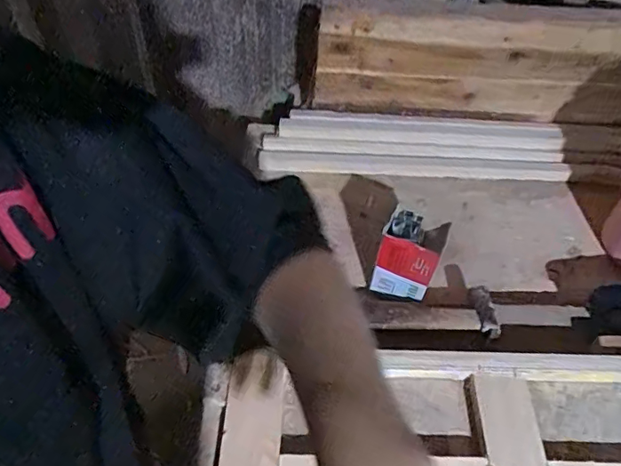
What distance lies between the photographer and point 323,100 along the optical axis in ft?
2.559

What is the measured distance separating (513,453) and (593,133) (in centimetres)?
57.4

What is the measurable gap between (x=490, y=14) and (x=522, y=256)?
12.93 inches

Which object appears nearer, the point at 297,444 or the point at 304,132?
the point at 297,444

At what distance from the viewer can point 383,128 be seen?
76.6 centimetres

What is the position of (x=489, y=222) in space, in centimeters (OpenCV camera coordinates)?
(25.1, -1.4, 71.4)

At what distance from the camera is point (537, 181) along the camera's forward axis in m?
0.763

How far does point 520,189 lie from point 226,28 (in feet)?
1.803

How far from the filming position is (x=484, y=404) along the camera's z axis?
464 mm

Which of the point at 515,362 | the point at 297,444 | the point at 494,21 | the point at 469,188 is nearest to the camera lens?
the point at 297,444

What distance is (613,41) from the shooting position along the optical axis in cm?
71.2

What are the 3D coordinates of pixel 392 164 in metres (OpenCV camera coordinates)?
(0.125, -0.103, 0.776)

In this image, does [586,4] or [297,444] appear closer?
[297,444]

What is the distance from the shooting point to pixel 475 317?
558 millimetres

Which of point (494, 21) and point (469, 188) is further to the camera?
point (469, 188)

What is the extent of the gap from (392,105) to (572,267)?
0.345m

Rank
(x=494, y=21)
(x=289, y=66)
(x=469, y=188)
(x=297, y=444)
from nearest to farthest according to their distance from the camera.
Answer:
(x=297, y=444), (x=494, y=21), (x=469, y=188), (x=289, y=66)

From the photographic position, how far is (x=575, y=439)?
47.5 cm

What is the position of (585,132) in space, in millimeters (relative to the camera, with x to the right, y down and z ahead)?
(441, -162, 817)

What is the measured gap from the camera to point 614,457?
45.2 centimetres

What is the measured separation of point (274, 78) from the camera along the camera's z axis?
0.935 meters

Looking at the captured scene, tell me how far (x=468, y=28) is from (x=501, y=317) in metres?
0.381

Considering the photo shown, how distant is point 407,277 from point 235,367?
0.209 m
